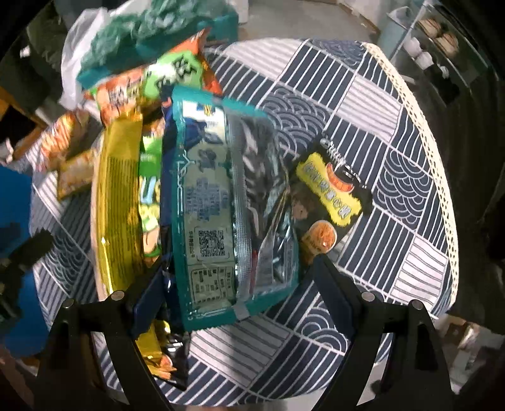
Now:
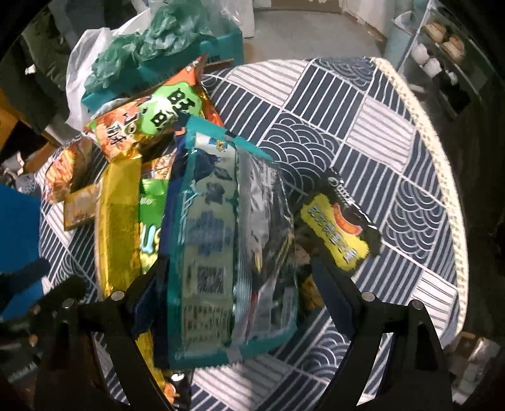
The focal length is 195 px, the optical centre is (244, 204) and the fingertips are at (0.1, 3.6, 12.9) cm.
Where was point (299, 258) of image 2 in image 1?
[297, 213]
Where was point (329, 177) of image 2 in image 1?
[321, 139]
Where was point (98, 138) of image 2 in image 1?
[99, 103]
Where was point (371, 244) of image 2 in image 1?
[363, 204]
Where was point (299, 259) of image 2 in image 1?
[297, 214]
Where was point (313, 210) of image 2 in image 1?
[308, 168]
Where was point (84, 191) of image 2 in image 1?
[80, 158]
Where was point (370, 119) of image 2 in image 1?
[359, 94]
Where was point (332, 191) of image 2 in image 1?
[325, 152]
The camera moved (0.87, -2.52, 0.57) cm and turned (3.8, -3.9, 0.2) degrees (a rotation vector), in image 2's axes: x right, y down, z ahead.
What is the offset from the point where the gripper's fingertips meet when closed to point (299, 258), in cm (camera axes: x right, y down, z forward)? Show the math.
Match in image 1: (297, 213)
Lens distortion: too large to triangulate
Estimated depth ≈ 13.6 cm
Right of the camera ≈ 4.0 cm
Down from the camera ≈ 4.0 cm
Offset = (right, down, depth) − fingertips = (4.0, 4.0, 13.6) − (0.1, 3.6, 12.9) = (3.9, 0.4, 0.7) cm
Would the fingertips close on that exact spot? maybe
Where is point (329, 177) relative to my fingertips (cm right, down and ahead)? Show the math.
Match in image 1: (321, 139)
Lens distortion: too large to triangulate
Estimated depth ≈ 15.3 cm
Right of the camera ≈ 7.2 cm
Down from the camera ≈ -2.3 cm
Offset = (right, down, depth) − fingertips = (7.2, -2.3, 15.3) − (0.1, 3.6, 12.9) = (7.1, -5.9, 2.4) cm
Would the fingertips close on that exact spot? no
